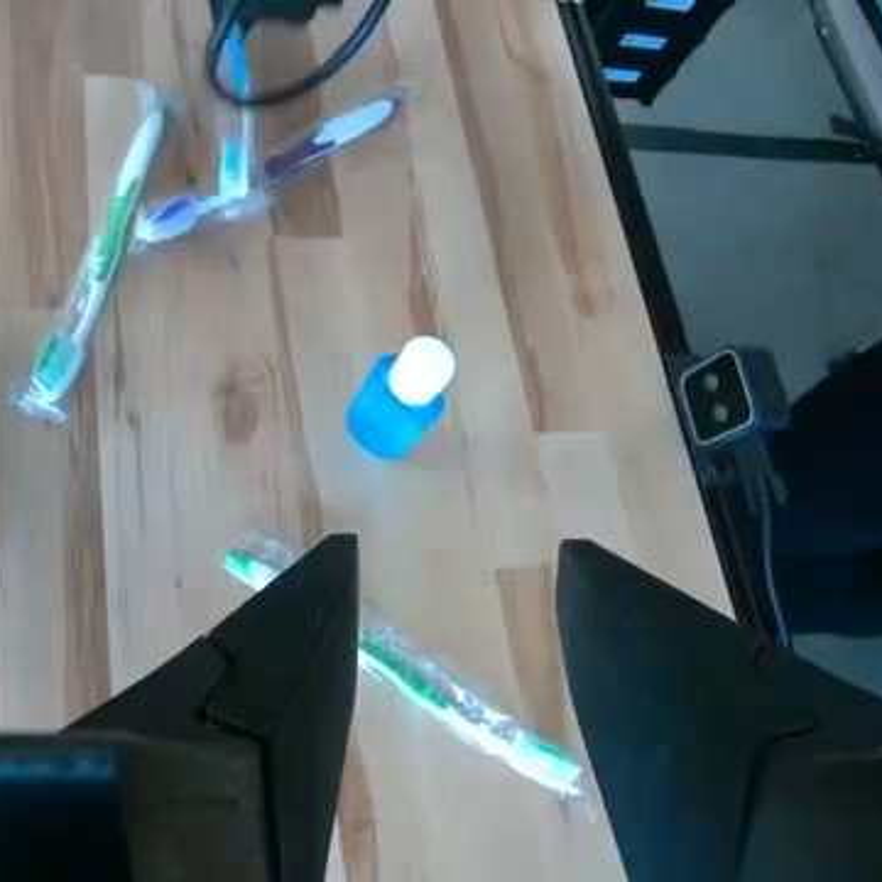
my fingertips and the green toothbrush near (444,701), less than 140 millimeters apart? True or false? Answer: false
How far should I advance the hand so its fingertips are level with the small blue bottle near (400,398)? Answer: About 22.3 centimeters along the axis.
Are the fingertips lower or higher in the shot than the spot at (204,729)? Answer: In the shot, the fingertips appear higher than the spot at (204,729).
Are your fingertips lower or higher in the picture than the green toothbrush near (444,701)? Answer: The fingertips are higher in the picture.
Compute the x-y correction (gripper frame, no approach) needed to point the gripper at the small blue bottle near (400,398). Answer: You'd move 0.5 centimeters to the left and 3.8 centimeters down.
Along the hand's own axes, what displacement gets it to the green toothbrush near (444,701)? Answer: In the end effector's own frame, reaching the green toothbrush near (444,701) takes a move of 1.5 centimeters to the right, 17.3 centimeters down and 20.0 centimeters forward.
